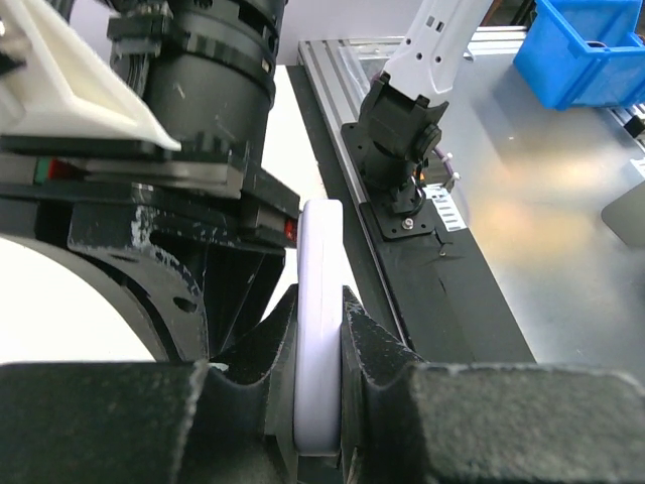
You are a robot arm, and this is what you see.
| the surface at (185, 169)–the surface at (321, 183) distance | 0.423 m |
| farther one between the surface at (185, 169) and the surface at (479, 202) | the surface at (479, 202) |
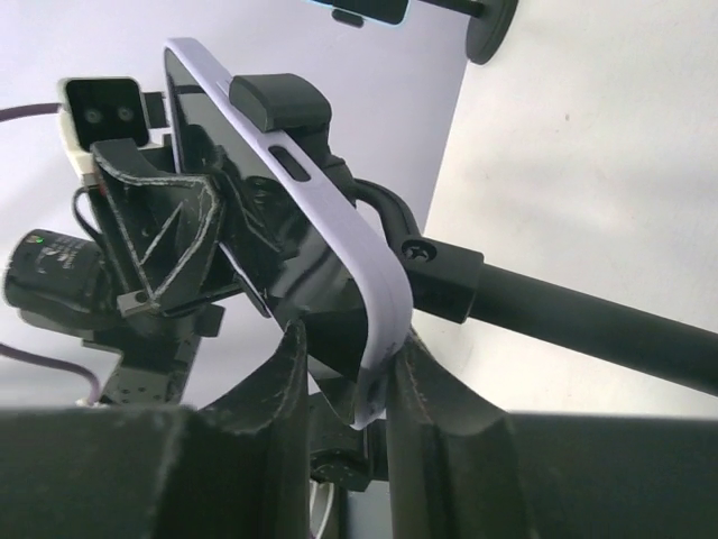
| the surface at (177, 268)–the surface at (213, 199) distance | 0.045 m |
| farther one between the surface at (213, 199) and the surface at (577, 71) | the surface at (577, 71) |
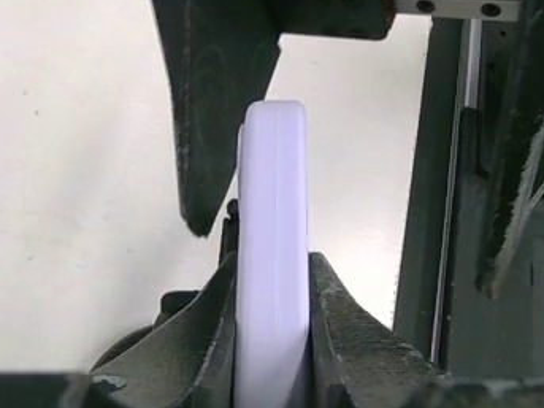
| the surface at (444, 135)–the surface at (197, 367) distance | 0.435 m |
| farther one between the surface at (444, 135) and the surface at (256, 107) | the surface at (444, 135) |
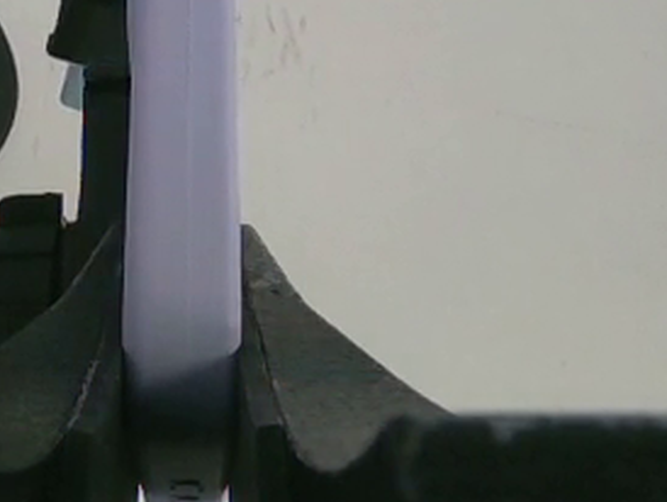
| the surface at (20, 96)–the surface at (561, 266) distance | 0.311 m |
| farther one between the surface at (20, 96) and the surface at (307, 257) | the surface at (307, 257) |
